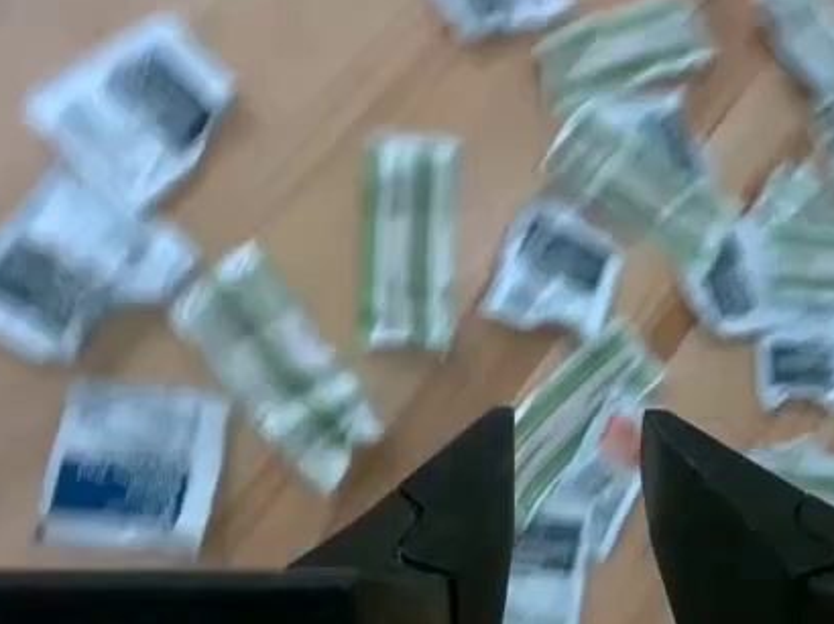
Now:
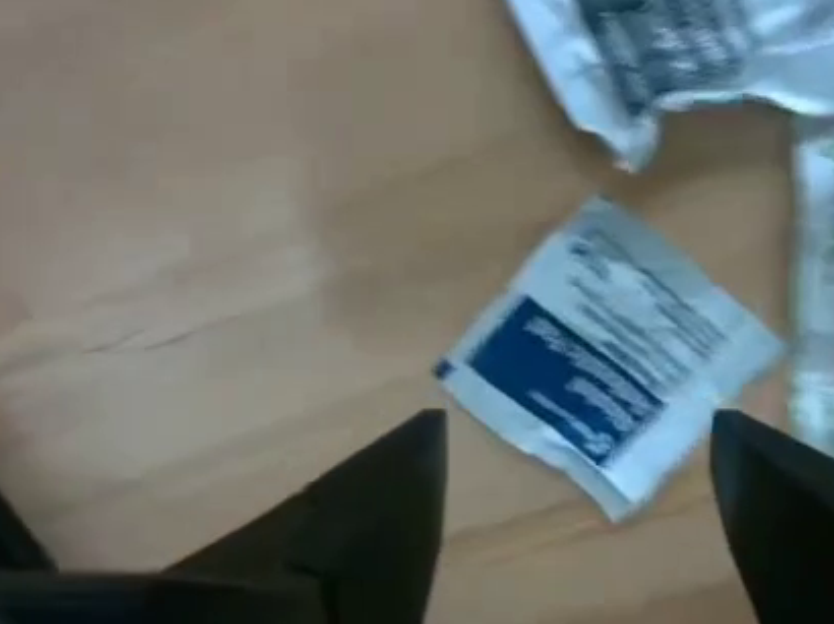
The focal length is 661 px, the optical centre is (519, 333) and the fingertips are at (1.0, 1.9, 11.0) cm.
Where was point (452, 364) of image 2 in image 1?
[44, 524]
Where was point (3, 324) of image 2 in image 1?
out of view
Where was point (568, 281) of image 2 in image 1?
[88, 435]
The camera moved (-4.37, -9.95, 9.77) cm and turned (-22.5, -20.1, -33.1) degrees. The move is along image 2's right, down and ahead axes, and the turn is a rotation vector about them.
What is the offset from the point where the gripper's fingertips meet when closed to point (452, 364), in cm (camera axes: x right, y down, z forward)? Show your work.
In image 1: (44, 524)
Lens distortion: small
Without the rotation = (44, 524) rotated by (22.5, 20.1, 33.1) degrees = (363, 70)
Parallax in y = 70 − 364 = -294 px
Pixels from centre = 70 − 333 = -263 px
Depth = (focal length × move down − pixels from centre × move ahead) / parallax = (661 × (-9.95) − (-263) × 9.77) / (-294) = (-6576.95 − (-2569.51)) / (-294) = -4007.44 / (-294) = 13.6 cm
Right of the camera = (x − centre x) × depth / focal length = (452 − 519) × 13.6 / 661 = -1.4 cm
Down from the camera = (y − centre y) × depth / focal length = (364 − 333) × 13.6 / 661 = 0.6 cm
Offset = (right, down, depth) − fingertips = (-1.4, 0.6, 13.6) − (1.0, 1.9, 11.0) = (-2.4, -1.3, 2.6) cm
Would closing now pinch that exact spot? no
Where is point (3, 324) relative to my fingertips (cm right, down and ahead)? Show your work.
In image 1: out of view, so can't triangulate
Estimated depth ≈ 13.6 cm
Right of the camera ≈ -10.8 cm
Down from the camera ≈ -0.2 cm
Offset = (right, down, depth) − fingertips = (-10.8, -0.2, 13.6) − (1.0, 1.9, 11.0) = (-11.8, -2.1, 2.6) cm
Would closing now pinch that exact spot? no
